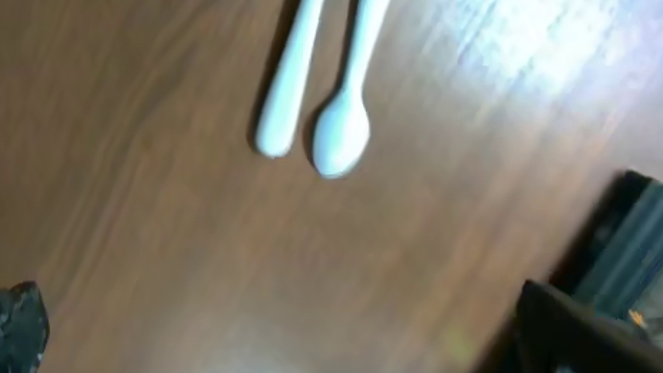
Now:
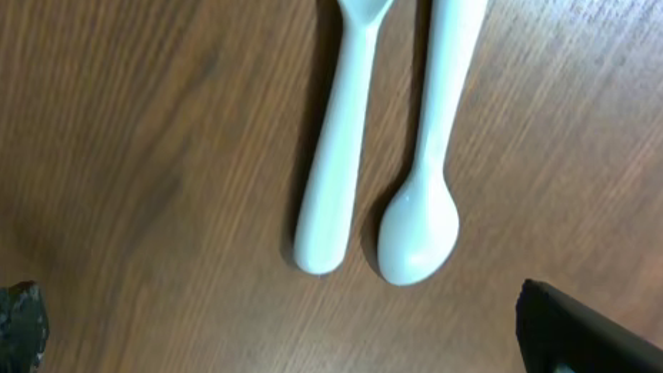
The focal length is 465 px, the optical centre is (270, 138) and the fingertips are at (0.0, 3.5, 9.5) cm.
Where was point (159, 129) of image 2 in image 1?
[175, 35]
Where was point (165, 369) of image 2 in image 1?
[149, 225]
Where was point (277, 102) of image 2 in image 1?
[257, 28]
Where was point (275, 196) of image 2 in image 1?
[247, 95]
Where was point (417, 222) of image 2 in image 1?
[341, 126]
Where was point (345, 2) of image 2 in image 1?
out of view
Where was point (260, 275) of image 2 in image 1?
[230, 153]
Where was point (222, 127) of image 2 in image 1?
[218, 40]
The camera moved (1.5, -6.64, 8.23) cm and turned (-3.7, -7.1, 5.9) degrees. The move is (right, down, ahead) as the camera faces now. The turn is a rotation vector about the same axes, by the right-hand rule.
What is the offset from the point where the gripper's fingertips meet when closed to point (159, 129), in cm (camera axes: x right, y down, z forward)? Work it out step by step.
Match in image 1: (175, 35)
Lens distortion: small
Corrected for the turn = (175, 35) rotated by (3.7, 7.1, -5.9) degrees = (221, 13)
Shift in y = 13 − 129 = -116 px
Pixels from centre = 13 − 138 = -125 px
Depth = (focal length × move down − pixels from centre × move ahead) / shift = (465 × (-6.64) − (-125) × 8.23) / (-116) = (-3087.6 − (-1028.75)) / (-116) = -2058.85 / (-116) = 17.7 cm
Right of the camera = (x − centre x) × depth / focal length = (159 − 270) × 17.7 / 465 = -4.2 cm
Down from the camera = (y − centre y) × depth / focal length = (129 − 138) × 17.7 / 465 = -0.3 cm
From the fingertips = (right, down, depth) − fingertips = (-4.2, -0.3, 17.7) − (0.0, 3.5, 9.5) = (-4.2, -3.8, 8.2) cm
Between the fingers? no
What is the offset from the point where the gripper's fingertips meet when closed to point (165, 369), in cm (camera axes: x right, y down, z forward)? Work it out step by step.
Match in image 1: (149, 225)
Lens distortion: small
Corrected for the turn = (149, 225) rotated by (3.7, 7.1, -5.9) degrees = (217, 201)
Shift in y = 201 − 369 = -168 px
Pixels from centre = 201 − 138 = 63 px
Depth = (focal length × move down − pixels from centre × move ahead) / shift = (465 × (-6.64) − 63 × 8.23) / (-168) = (-3087.6 − 518.49) / (-168) = -3606.09 / (-168) = 21.5 cm
Right of the camera = (x − centre x) × depth / focal length = (165 − 270) × 21.5 / 465 = -4.9 cm
Down from the camera = (y − centre y) × depth / focal length = (369 − 138) × 21.5 / 465 = 10.7 cm
From the fingertips = (right, down, depth) − fingertips = (-4.9, 10.7, 21.5) − (0.0, 3.5, 9.5) = (-4.9, 7.2, 12.0) cm
Between the fingers? no
